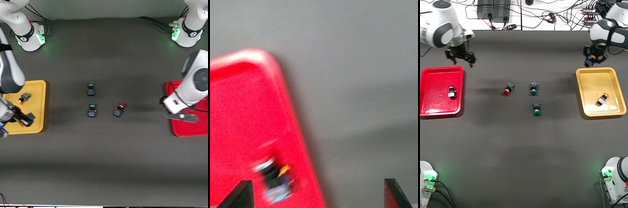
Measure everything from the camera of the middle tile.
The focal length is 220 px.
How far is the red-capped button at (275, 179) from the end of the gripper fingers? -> Distance is 7.8in.
